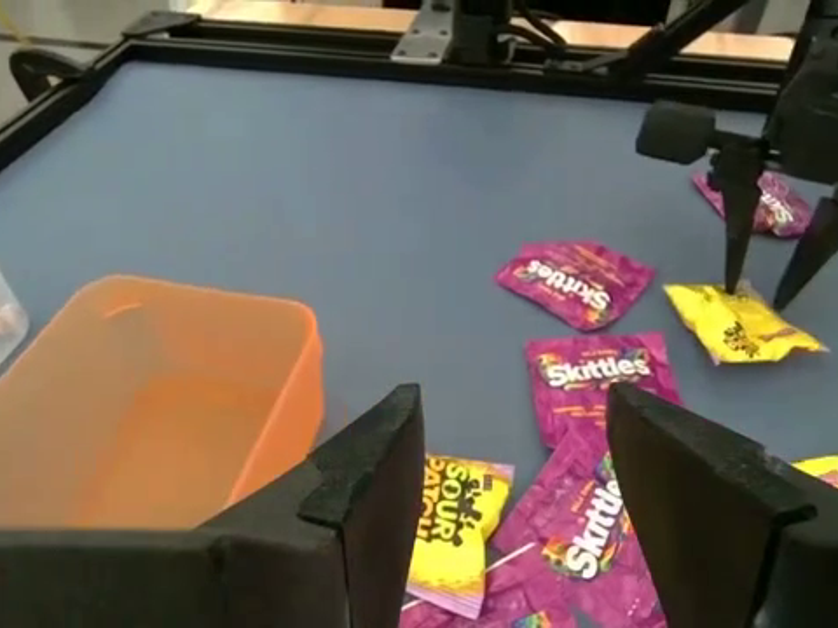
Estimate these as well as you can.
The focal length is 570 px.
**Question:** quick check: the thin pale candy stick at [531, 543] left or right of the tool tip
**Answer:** right

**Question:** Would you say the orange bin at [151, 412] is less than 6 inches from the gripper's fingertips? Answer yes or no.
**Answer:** no

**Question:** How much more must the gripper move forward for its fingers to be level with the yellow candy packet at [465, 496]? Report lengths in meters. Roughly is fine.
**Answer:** 0.11

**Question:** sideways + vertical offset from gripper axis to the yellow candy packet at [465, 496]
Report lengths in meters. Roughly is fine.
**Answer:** 0.01 to the left; 0.10 down

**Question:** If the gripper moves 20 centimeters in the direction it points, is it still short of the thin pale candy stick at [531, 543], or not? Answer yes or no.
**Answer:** no

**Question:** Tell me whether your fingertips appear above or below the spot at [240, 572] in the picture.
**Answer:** above

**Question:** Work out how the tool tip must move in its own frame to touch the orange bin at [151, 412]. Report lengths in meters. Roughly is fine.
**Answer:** 0.18 to the left; 0.10 down; 0.17 forward

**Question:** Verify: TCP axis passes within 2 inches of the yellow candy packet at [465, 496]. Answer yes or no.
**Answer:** no

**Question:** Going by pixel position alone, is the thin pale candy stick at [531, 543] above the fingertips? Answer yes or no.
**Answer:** no

